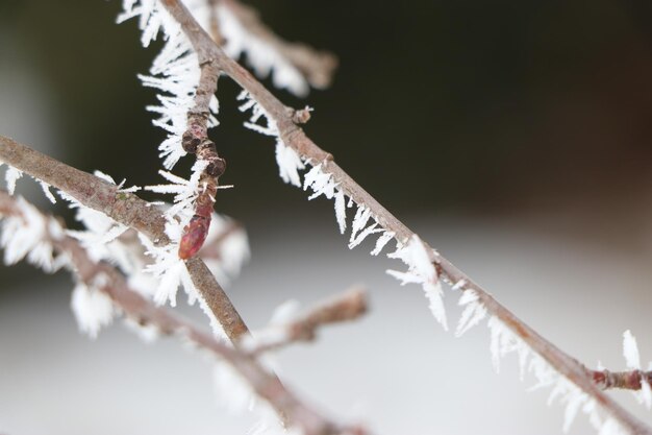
depth from camera for the brown branch at pixel (204,155)
Options: 104 mm | 173 mm
173 mm
How long is the bare twig at pixel (308,322) at its longest point?
17 mm
Which object has the greater depth, the bare twig at pixel (308,322) or the dried bud at pixel (194,236)?
Options: the bare twig | the dried bud
the dried bud
What is the maximum extent of the brown branch at pixel (204,155)?
Options: 65 mm | 34 mm
34 mm
How wide is the bare twig at pixel (308,322) where the fingers would close on it?
3 mm
